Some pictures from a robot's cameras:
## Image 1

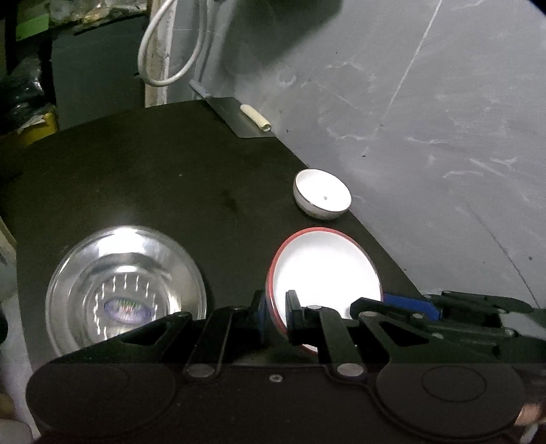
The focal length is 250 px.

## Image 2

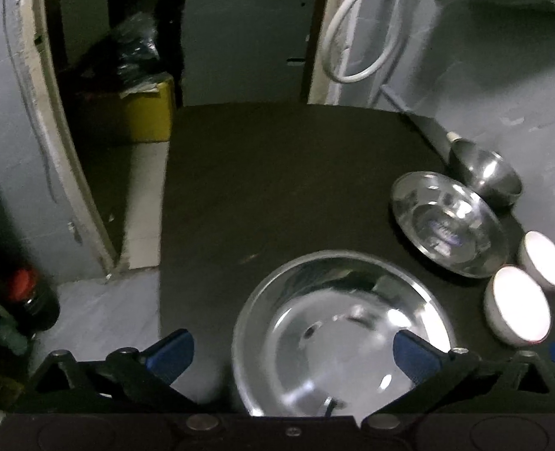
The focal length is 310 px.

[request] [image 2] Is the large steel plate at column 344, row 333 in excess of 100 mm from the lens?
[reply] yes
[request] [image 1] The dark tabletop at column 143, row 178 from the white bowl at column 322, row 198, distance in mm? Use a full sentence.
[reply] Taking depth into account, the dark tabletop at column 143, row 178 and the white bowl at column 322, row 198 are 272 mm apart.
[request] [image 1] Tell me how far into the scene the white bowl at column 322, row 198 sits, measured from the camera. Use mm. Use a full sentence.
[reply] Relative to the camera, the white bowl at column 322, row 198 sits at a depth of 389 mm.
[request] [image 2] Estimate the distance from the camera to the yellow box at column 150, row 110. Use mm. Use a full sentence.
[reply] The distance between the lens and the yellow box at column 150, row 110 is 1440 mm.
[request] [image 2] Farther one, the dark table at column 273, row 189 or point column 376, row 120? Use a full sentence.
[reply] Comparing point column 376, row 120 and the dark table at column 273, row 189, the more distant object is point column 376, row 120.
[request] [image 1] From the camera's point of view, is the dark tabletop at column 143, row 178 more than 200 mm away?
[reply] yes
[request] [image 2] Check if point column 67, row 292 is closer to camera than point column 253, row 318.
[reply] no
